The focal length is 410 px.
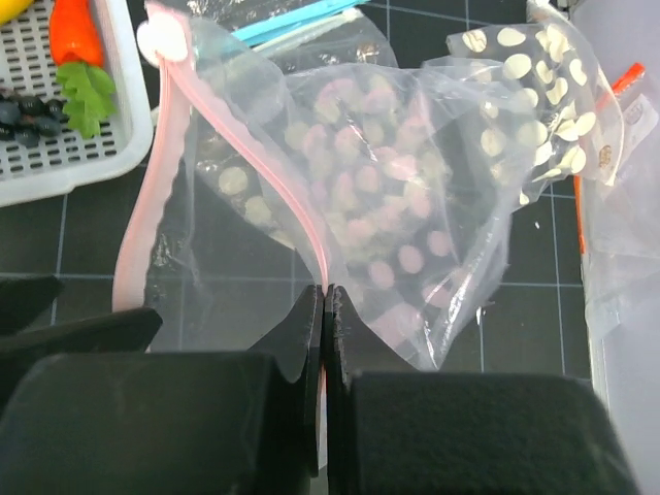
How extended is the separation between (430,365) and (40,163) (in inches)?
16.12

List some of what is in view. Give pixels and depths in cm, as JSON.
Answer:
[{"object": "thin teal strip", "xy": [299, 22], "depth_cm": 42.7}, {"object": "orange strip", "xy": [628, 77], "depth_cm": 49.3}, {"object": "bag", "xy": [392, 236], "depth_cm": 38.6}]

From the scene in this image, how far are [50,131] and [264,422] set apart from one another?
41.9 centimetres

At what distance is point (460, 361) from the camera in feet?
1.41

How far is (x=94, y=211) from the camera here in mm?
372

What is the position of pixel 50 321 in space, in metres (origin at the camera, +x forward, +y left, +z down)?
(0.352, 0.248, 0.065)

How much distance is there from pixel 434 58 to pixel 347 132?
159 mm

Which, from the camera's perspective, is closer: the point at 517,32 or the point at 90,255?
the point at 90,255

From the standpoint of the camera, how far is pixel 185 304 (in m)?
0.38

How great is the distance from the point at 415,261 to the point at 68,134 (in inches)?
13.58

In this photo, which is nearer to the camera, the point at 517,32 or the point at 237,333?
the point at 237,333

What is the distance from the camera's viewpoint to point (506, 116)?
1.334ft

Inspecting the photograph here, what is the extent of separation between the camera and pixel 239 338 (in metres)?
0.39

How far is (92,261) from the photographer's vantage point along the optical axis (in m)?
0.37

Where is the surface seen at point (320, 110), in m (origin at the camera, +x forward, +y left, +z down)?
(0.417, 0.012, -0.141)

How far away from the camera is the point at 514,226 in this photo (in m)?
0.47

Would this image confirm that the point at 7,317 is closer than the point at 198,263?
Yes

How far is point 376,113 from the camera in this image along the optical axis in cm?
42.2
